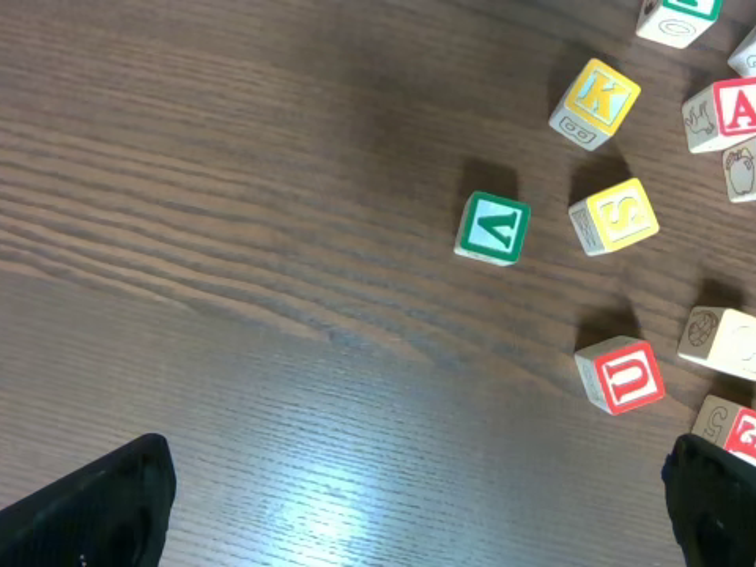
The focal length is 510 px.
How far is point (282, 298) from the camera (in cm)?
28.5
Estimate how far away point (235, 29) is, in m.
0.288
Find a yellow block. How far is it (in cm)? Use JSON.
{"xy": [602, 96], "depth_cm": 26.0}
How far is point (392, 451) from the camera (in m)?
0.284
